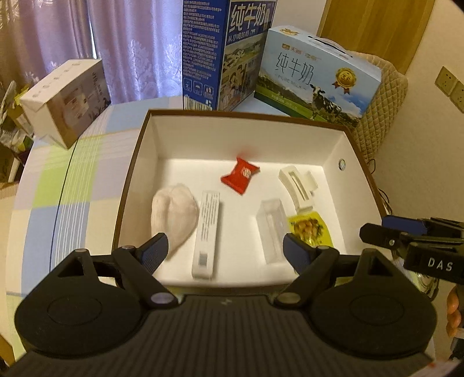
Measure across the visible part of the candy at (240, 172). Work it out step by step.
Physical span ≈ 5.8 cm
Edge pixels: (230, 188), (248, 162)
Apparent span = sqrt((248 - 230)^2 + (188 - 162)^2) = 32 px
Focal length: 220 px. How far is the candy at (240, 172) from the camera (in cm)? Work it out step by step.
Depth = focal length * physical span / apparent span = 220 * 5.8 / 32 = 39.9 cm
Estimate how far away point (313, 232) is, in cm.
33.0
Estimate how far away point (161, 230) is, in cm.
26.4
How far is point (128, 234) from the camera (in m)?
0.223
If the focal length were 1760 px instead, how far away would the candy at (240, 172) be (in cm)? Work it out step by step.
Depth = focal length * physical span / apparent span = 1760 * 5.8 / 32 = 319.0 cm
